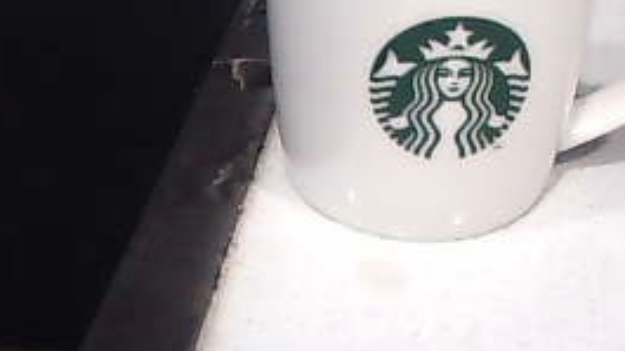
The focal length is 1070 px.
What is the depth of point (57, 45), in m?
0.43
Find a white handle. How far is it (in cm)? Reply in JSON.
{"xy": [604, 109], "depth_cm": 30.6}
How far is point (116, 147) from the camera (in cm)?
45.2
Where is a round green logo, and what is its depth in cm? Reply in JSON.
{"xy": [451, 74], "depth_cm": 25.3}
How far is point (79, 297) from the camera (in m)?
0.50
